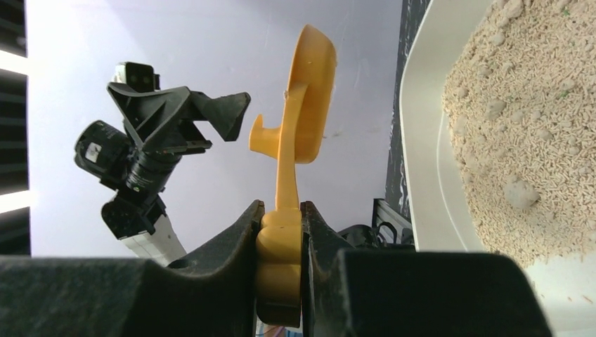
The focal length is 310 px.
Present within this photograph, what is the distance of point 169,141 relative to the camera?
35.5cm

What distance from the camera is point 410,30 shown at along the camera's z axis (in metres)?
0.654

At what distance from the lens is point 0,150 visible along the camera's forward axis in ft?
6.594

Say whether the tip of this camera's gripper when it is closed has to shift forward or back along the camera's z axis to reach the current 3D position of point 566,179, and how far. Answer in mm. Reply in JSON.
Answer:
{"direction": "forward", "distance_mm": 92}

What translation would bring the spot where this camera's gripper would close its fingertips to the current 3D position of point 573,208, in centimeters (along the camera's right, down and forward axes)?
(22.3, 1.1, 8.7)

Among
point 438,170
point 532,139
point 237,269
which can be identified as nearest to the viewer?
point 237,269

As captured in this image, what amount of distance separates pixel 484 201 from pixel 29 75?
1036 millimetres

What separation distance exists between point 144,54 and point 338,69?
1.637ft

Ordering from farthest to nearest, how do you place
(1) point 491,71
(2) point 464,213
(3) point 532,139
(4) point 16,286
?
(2) point 464,213, (1) point 491,71, (3) point 532,139, (4) point 16,286

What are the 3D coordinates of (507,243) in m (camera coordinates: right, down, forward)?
(0.211, 0.072, 0.305)

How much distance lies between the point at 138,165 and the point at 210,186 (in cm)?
40.6

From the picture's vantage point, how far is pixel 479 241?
0.344 m

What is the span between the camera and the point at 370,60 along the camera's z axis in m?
0.785

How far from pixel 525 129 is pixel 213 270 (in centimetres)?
32.2

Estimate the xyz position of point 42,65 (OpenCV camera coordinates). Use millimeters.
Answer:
(-655, -271, 770)

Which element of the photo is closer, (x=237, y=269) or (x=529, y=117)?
(x=237, y=269)

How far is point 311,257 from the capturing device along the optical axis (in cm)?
8.3

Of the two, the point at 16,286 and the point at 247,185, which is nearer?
the point at 16,286

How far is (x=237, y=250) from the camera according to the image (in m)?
0.085

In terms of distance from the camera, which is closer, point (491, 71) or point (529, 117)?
point (529, 117)

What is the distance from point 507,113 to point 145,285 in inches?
14.19

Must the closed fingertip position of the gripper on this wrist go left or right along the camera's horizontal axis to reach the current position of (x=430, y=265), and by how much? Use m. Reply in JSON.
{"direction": "right", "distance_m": 0.022}

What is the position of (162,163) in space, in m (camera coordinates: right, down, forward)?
(-0.183, -0.011, 0.408)

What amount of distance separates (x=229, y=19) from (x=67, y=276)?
0.849 m

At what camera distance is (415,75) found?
0.437 meters

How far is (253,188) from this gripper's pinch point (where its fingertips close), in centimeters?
67.8

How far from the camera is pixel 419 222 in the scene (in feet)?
1.188
